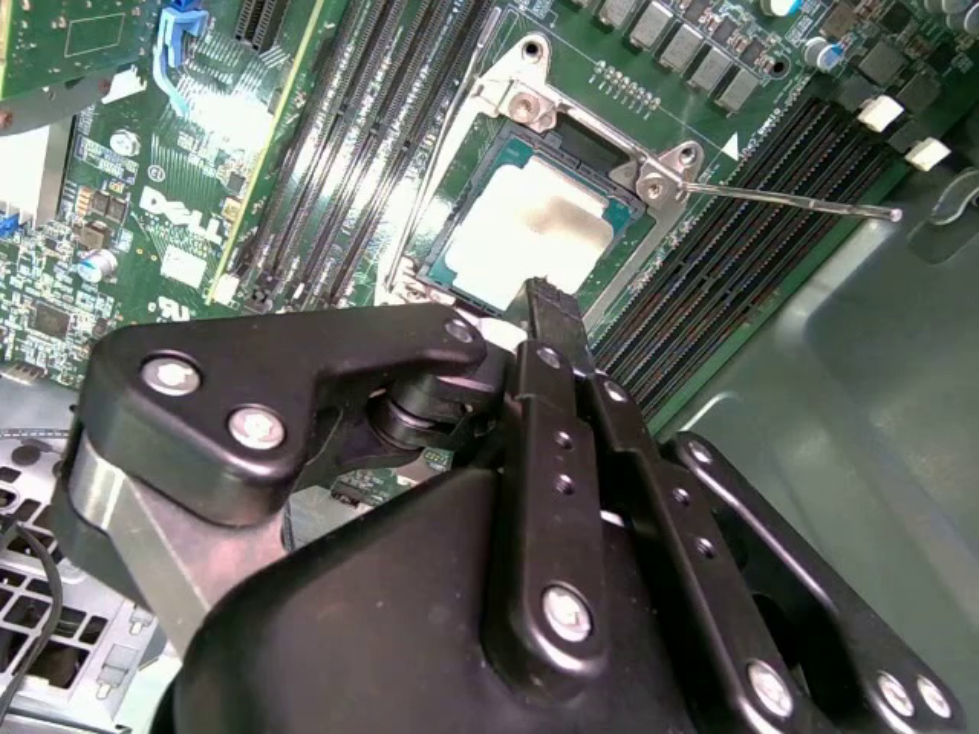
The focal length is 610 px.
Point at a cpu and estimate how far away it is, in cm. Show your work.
Pixel: (528, 230)
Edges: (490, 304), (570, 176)
Size in the image = √((570 - 490)² + (304 - 176)²) = 151 px
Real size ≈ 4.8 cm
Distance from the camera = focal length · real size / size in the image = 610 · 4.8 / 151 = 19.4 cm
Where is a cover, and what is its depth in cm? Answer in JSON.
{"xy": [597, 146], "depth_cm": 17.6}
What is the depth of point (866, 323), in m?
0.18
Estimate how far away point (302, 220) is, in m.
0.19
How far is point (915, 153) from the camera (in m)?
0.16
